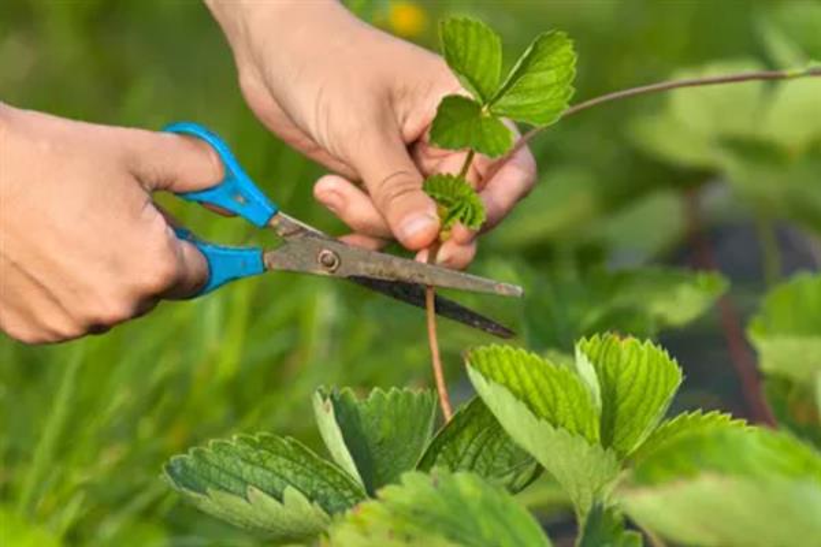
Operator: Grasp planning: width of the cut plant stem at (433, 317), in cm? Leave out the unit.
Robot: 0.4
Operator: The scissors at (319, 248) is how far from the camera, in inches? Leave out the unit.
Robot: 58.8
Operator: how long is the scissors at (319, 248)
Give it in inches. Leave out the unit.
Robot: 6.8
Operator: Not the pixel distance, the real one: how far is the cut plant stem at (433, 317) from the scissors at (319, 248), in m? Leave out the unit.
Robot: 0.141
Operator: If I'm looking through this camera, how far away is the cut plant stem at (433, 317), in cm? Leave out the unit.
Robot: 136.8
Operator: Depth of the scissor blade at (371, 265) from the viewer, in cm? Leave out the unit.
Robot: 147.3
